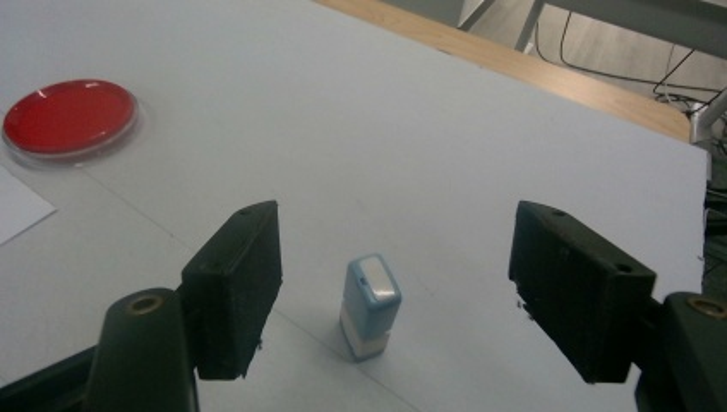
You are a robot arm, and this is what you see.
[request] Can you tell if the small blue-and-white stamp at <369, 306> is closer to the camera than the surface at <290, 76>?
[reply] yep
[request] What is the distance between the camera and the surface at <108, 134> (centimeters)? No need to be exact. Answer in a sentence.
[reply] The estimated depth of the surface at <108, 134> from the camera is 24 cm.
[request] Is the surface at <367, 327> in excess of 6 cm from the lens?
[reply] yep
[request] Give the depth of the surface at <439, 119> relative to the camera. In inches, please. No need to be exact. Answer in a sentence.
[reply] The surface at <439, 119> is at a depth of 12 in.
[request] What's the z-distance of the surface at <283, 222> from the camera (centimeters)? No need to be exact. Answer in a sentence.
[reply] The distance from the camera to the surface at <283, 222> is 23 cm.
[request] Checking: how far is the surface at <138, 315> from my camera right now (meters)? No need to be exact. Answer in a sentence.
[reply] Seen from the camera, the surface at <138, 315> lies at a depth of 0.06 m.
